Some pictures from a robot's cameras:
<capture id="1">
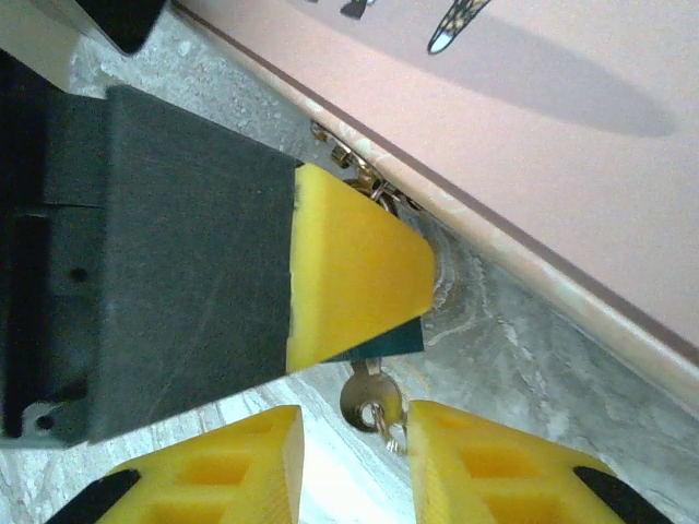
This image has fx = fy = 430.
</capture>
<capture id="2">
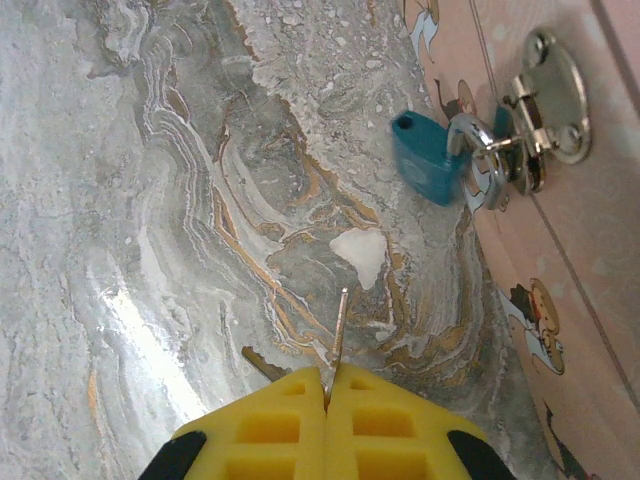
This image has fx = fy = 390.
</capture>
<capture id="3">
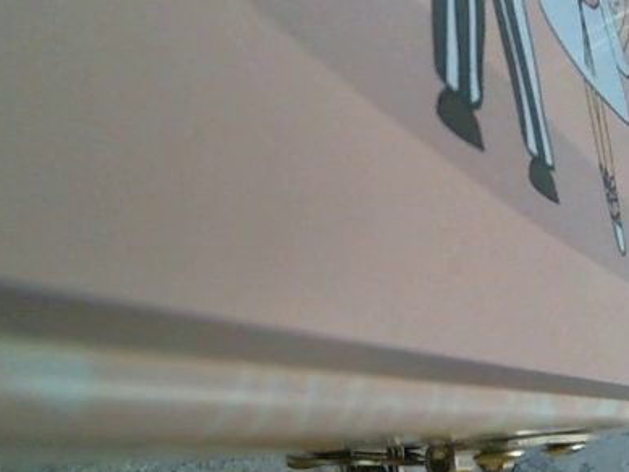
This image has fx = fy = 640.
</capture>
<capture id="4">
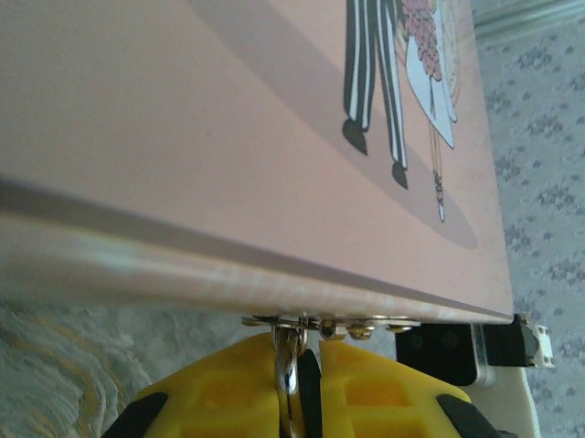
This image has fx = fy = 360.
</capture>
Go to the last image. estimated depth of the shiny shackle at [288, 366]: 70 mm.
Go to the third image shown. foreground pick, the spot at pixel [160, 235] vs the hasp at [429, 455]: The spot at pixel [160, 235].
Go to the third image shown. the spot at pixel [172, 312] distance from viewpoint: 39 mm.
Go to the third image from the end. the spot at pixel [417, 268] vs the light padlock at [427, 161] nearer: The light padlock at [427, 161].
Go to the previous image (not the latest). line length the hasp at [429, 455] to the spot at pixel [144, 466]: 111 mm.
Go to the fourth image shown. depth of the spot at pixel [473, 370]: 158 mm.
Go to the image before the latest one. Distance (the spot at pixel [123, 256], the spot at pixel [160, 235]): 3 mm.
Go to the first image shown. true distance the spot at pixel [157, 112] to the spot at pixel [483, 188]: 58 mm.
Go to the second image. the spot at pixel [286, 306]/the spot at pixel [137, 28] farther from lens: The spot at pixel [137, 28].
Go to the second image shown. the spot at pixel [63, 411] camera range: 144 mm.
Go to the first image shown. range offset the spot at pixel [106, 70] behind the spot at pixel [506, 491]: 242 mm.
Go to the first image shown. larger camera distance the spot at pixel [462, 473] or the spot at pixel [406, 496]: The spot at pixel [406, 496].
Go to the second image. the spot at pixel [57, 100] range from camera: 162 mm.
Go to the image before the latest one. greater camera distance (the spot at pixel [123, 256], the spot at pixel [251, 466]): The spot at pixel [251, 466].
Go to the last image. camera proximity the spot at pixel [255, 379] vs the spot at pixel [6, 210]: The spot at pixel [6, 210].
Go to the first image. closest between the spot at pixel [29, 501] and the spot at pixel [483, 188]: The spot at pixel [483, 188].
